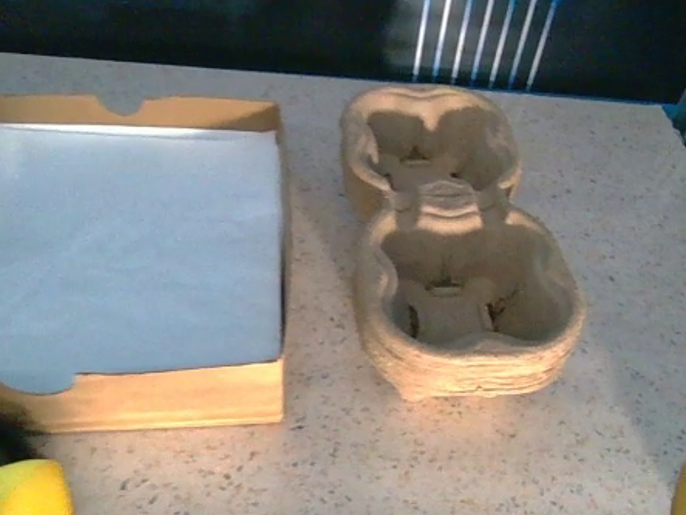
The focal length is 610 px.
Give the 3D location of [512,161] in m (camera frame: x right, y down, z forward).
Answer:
(0.100, -0.057, 0.355)

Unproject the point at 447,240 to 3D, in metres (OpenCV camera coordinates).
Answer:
(0.056, -0.009, 0.324)

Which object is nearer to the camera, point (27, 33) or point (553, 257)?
point (553, 257)

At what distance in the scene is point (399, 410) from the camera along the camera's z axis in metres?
0.32

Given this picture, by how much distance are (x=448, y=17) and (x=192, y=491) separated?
438mm

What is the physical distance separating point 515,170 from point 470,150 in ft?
0.16

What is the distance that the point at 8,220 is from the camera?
35.6 cm

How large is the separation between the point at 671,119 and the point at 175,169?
0.47m

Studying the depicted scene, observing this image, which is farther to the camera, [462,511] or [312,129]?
[312,129]

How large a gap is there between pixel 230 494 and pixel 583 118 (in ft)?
1.43

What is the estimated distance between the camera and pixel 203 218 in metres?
0.36

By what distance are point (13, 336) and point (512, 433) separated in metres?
0.26

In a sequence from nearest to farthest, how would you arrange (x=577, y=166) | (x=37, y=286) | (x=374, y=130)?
(x=37, y=286) < (x=374, y=130) < (x=577, y=166)

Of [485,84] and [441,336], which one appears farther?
[485,84]

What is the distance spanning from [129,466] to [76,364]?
2.18 inches

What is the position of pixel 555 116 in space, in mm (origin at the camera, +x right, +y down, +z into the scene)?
(189, -125, 533)

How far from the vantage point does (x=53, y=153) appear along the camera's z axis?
0.39 meters

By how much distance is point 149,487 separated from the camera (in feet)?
0.94

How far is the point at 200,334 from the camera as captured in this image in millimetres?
307

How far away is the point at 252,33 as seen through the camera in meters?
0.55

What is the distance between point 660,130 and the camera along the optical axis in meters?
0.53

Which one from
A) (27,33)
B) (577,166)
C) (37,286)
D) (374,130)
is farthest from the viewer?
(27,33)

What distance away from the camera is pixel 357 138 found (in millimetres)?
361
